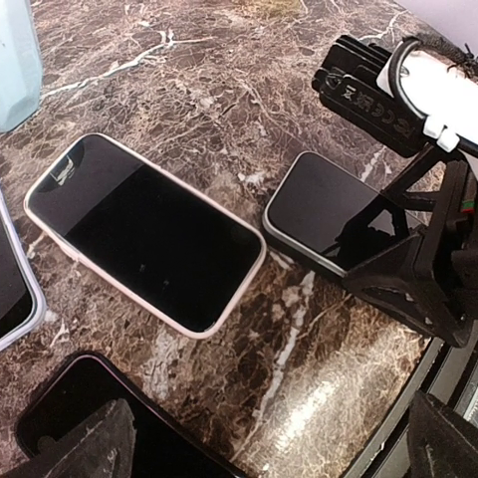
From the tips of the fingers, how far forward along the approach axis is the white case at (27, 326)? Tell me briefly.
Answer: Looks like 5.9 cm.
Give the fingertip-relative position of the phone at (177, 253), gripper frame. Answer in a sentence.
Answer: The fingertips need to go 5.2 cm left, 0.3 cm up and 10.8 cm forward.
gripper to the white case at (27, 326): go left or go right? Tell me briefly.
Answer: Left.
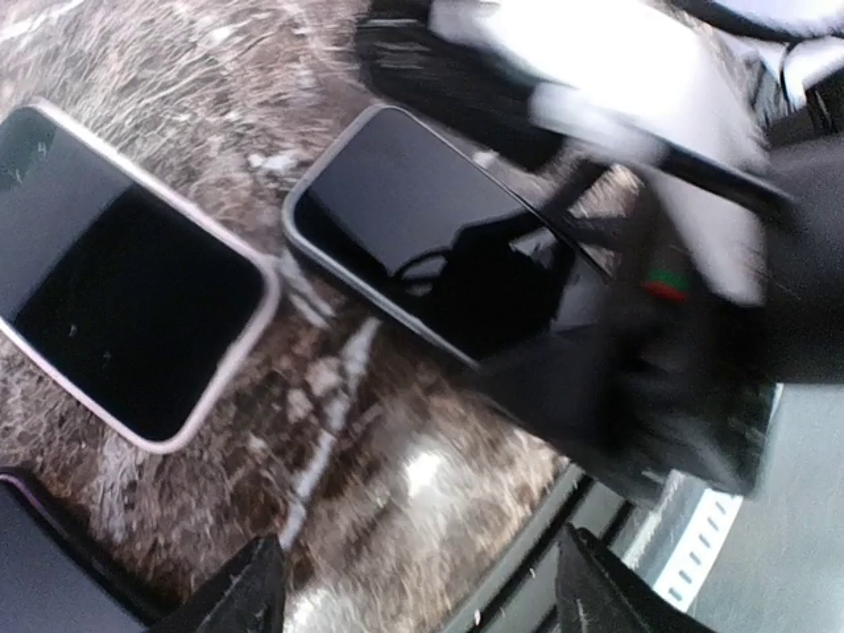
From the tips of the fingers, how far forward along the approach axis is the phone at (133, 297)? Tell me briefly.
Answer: Looks like 5.9 cm.
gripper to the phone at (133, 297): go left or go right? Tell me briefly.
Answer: Left.
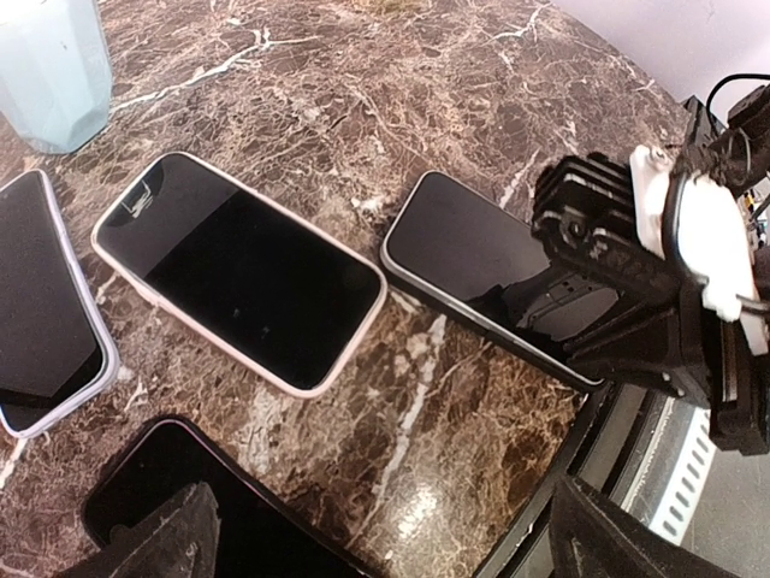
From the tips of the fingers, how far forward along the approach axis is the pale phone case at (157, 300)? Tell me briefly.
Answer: Looks like 9.8 cm.
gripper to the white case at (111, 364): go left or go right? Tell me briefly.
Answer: Left.
